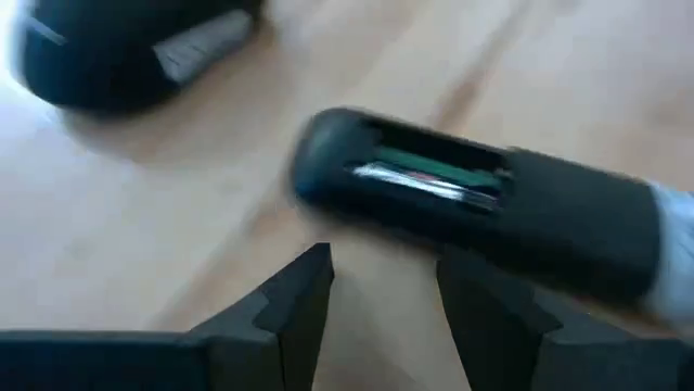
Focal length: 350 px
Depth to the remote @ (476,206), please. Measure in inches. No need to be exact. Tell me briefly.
Measured from the camera, the remote @ (476,206) is 4 inches away.

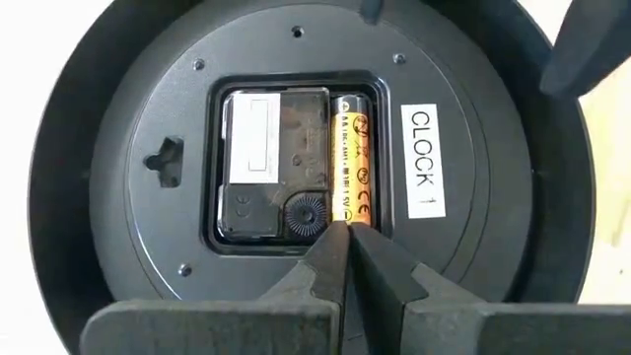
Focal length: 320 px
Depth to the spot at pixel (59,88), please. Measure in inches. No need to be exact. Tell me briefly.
Measured from the camera, the spot at pixel (59,88) is 5 inches away.

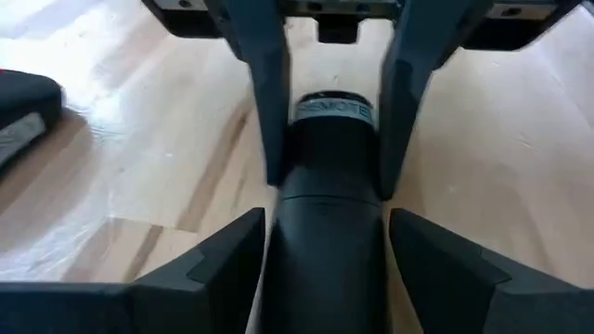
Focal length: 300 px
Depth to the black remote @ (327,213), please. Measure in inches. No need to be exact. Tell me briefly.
Measured from the camera, the black remote @ (327,213) is 4 inches away.

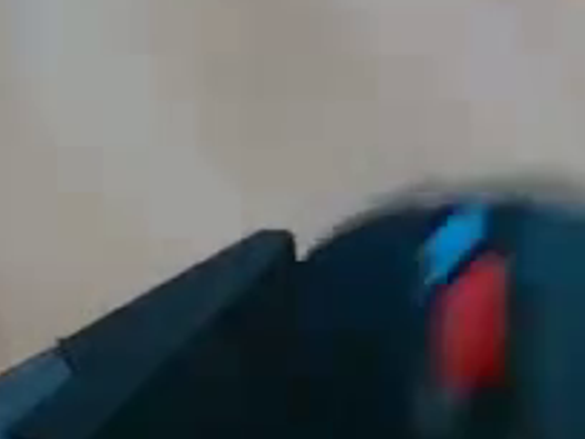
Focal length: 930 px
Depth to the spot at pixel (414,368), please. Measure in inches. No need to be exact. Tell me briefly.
Measured from the camera, the spot at pixel (414,368) is 5 inches away.

